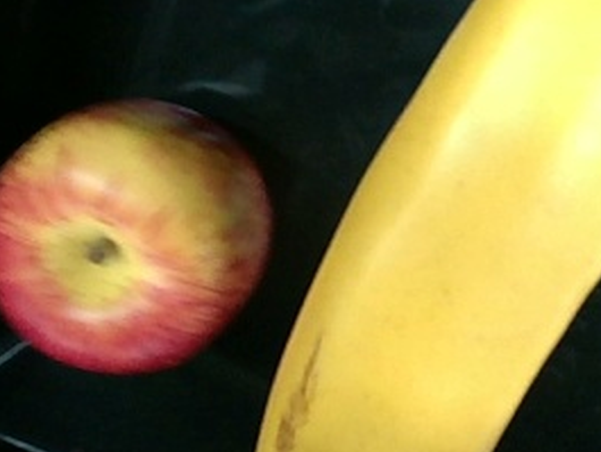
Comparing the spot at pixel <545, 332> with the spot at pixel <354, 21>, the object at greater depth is the spot at pixel <354, 21>.
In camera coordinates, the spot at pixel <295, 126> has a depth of 28 centimeters.
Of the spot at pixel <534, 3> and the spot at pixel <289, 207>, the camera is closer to the spot at pixel <534, 3>.
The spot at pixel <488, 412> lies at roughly 12 centimeters from the camera.
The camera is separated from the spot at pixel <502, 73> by 11 centimeters.
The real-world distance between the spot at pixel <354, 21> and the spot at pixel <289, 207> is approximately 6 centimeters.
